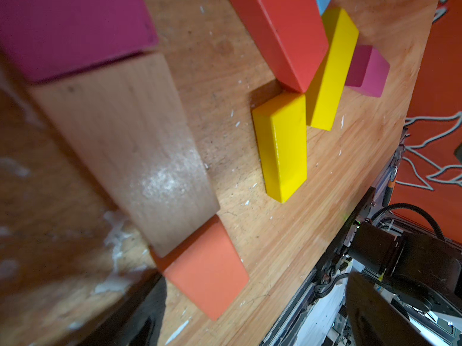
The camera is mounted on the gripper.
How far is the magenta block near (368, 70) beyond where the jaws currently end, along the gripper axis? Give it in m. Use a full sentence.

The approach depth from the fingertips to the magenta block near (368, 70) is about 0.109 metres.

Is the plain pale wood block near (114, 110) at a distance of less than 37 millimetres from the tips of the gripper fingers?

Nope

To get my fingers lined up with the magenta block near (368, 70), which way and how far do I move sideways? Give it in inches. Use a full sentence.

Laterally, the magenta block near (368, 70) lies away from the gripper tips by 3.5 inches right.

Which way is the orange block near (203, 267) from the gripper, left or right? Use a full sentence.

Horizontally, the orange block near (203, 267) is offset from the gripper to the left.

